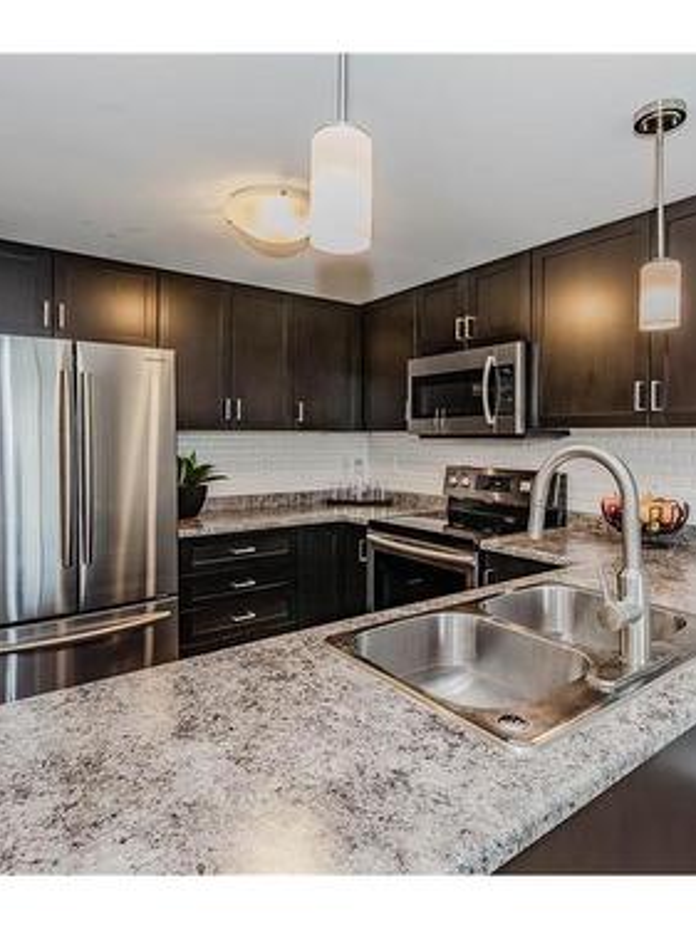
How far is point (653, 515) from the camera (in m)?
2.44
